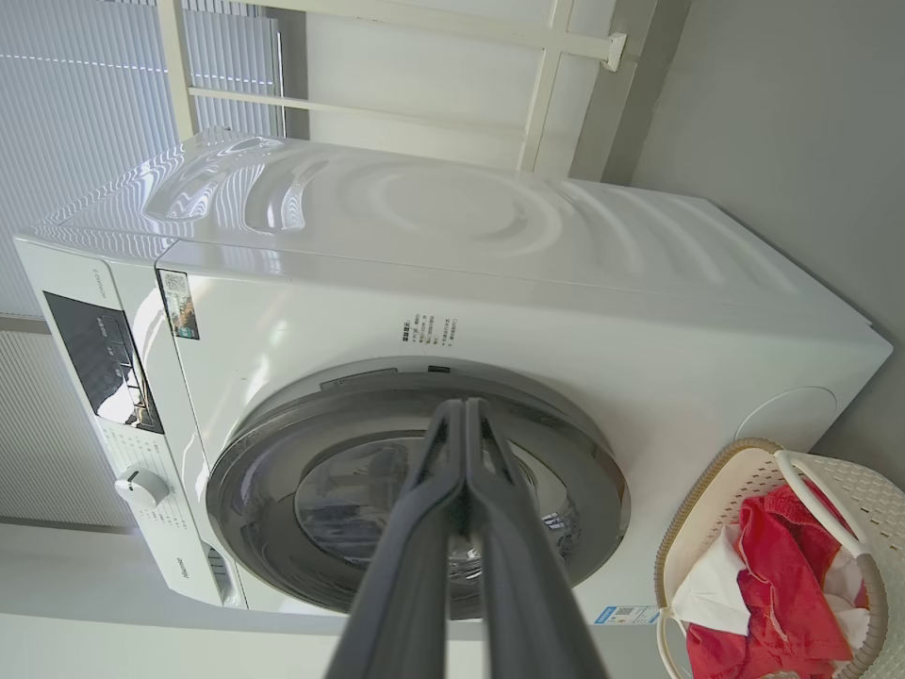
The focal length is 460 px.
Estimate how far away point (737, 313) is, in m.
0.453
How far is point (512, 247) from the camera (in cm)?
49.9
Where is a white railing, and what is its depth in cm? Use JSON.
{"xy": [549, 36], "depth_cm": 102.7}
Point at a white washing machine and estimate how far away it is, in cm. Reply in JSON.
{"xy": [297, 289], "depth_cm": 38.8}
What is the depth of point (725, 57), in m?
0.736
